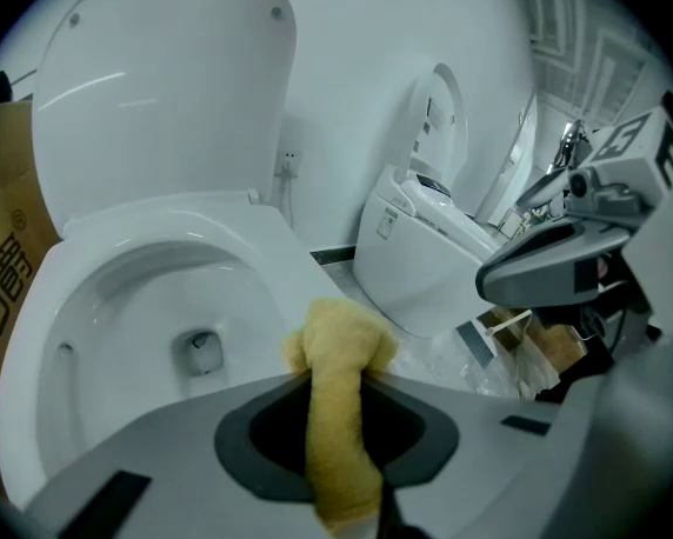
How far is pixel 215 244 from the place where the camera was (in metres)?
0.18

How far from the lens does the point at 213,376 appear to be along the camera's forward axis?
261 millimetres

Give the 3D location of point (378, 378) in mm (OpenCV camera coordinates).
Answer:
(25, 63, 91)

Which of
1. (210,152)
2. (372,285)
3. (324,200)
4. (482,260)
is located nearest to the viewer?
(210,152)

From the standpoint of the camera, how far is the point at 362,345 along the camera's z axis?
0.10 metres

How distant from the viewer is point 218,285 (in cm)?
26.4

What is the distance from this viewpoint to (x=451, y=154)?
0.68m

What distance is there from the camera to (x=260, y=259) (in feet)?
0.59

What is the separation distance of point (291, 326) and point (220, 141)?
25.6cm

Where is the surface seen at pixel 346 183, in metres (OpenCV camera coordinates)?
(0.040, -0.338, 0.659)

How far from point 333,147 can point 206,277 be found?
1.803 ft

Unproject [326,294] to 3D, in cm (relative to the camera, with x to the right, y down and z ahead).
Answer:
(-0.9, 2.4, 16.7)

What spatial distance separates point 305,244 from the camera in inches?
29.32

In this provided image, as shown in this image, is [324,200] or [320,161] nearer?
[320,161]

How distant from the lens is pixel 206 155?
186 millimetres

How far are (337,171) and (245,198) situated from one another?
464 millimetres

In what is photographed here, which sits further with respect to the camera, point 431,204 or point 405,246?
point 405,246

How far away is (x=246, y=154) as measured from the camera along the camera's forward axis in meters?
0.22

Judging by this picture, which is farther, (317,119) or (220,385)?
(317,119)

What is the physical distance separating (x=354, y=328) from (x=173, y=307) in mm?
306

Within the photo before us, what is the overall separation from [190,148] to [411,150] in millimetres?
578

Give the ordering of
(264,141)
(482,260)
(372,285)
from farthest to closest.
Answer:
(372,285) > (482,260) > (264,141)

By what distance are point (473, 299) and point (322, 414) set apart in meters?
0.63
